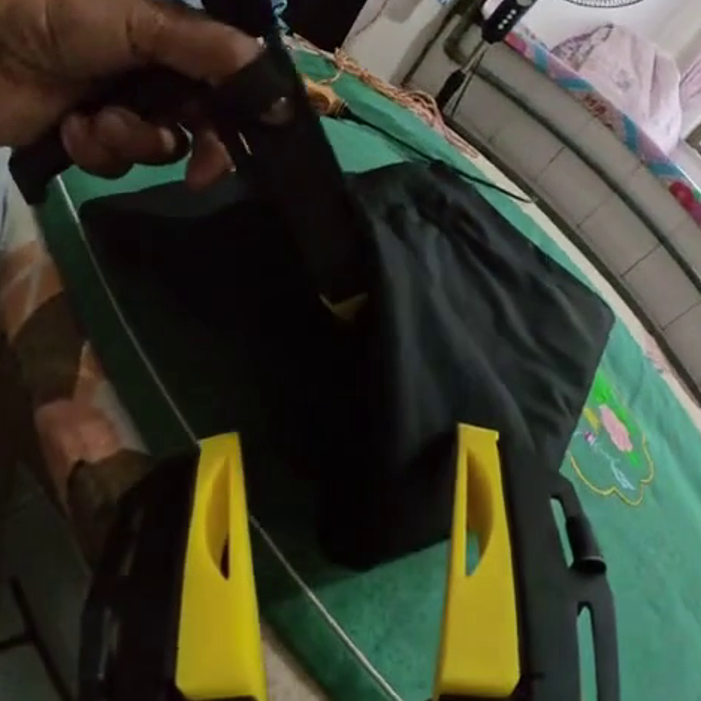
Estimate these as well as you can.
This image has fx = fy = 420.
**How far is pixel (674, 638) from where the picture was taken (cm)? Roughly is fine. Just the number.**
29

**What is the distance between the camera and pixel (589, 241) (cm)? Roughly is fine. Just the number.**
130

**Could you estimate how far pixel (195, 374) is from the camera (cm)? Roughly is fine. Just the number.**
23

